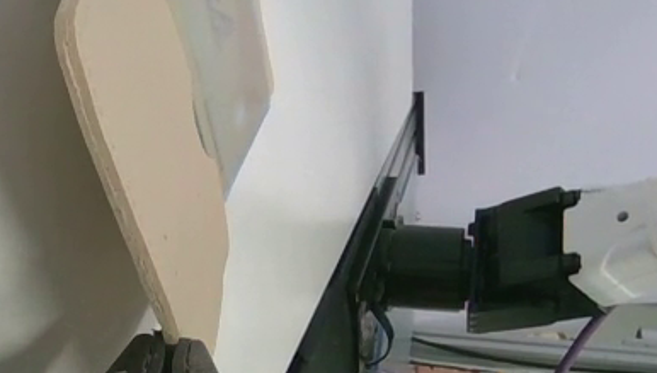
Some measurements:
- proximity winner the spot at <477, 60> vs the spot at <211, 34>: spot at <211, 34>
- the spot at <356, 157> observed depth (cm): 49
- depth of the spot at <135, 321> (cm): 18
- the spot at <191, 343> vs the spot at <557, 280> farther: spot at <557, 280>
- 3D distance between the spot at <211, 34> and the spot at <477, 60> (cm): 62
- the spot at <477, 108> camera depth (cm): 82
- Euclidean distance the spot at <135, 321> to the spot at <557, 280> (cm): 36
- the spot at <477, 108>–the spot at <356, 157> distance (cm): 36
